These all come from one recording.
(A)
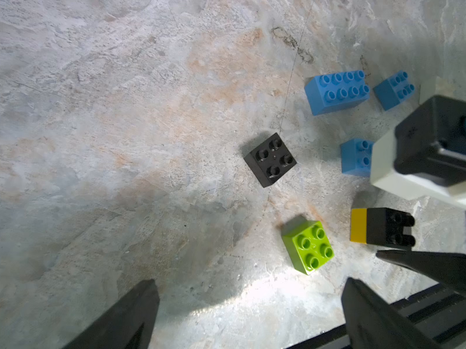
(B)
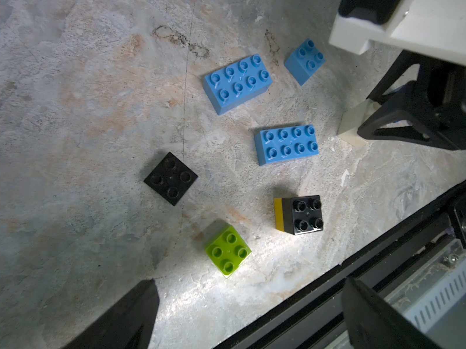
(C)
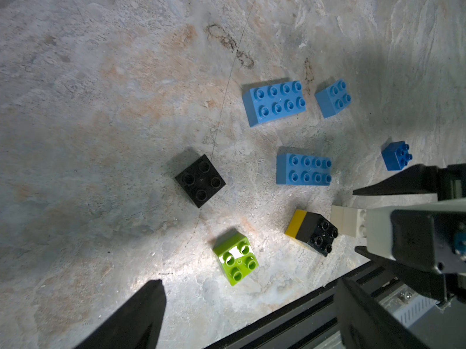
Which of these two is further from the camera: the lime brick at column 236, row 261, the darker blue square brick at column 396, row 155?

the darker blue square brick

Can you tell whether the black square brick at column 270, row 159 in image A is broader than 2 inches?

nope

